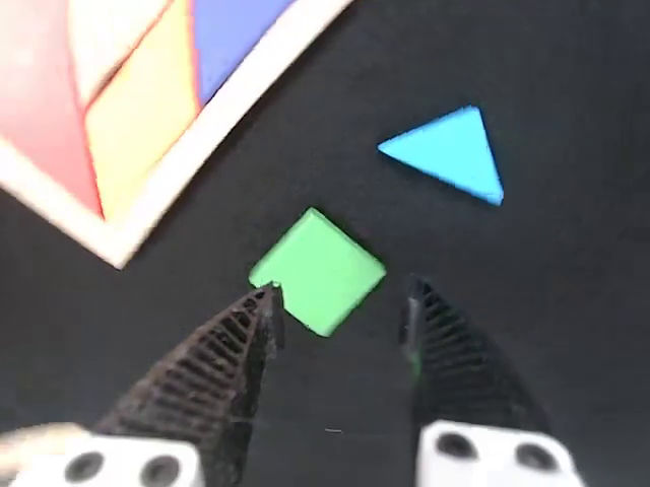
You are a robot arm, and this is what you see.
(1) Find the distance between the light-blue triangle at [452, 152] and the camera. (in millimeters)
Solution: 156 millimeters
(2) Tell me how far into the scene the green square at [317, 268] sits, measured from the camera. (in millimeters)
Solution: 167 millimeters
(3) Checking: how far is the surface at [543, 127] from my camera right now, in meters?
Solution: 0.162 meters
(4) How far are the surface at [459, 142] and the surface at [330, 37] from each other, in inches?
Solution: 2.2 inches
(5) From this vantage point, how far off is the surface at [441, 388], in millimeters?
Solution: 91 millimeters
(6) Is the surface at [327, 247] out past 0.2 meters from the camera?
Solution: no
